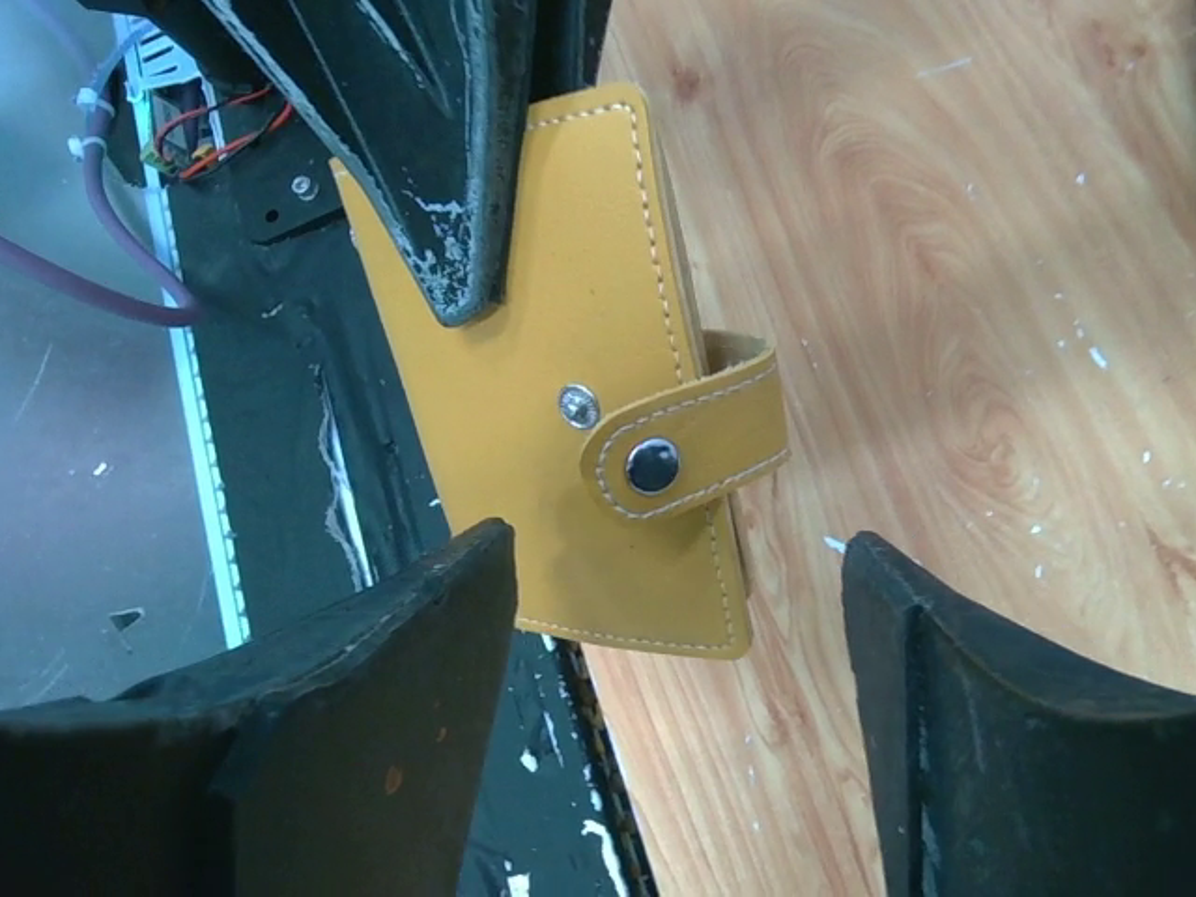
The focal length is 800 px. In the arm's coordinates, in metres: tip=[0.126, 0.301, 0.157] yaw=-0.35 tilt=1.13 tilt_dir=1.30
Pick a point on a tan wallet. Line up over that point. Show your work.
Tan wallet: pixel (610, 484)
Spot straight below the gripper: (677, 541)
Error right in the picture ≈ -0.005 m
Error up in the picture ≈ 0.006 m
Picture right, in the arm's axes = (cos(yaw), sin(yaw)) = (cos(-0.35), sin(-0.35)) = (0.939, -0.343)
Picture up, in the arm's axes = (-sin(yaw), cos(yaw)) = (0.343, 0.939)
Move = error right × picture right + error up × picture up = -0.005 × (0.939, -0.343) + 0.006 × (0.343, 0.939) = (-0.003, 0.007) m
New position = tip + move = (0.126, 0.301) + (-0.003, 0.007) = (0.123, 0.308) m
Distance to move = √((-0.003)² + 0.007²) = 0.008 m
Lined up to begin with (within 0.02 m)? 0.008 < 0.02, so yes
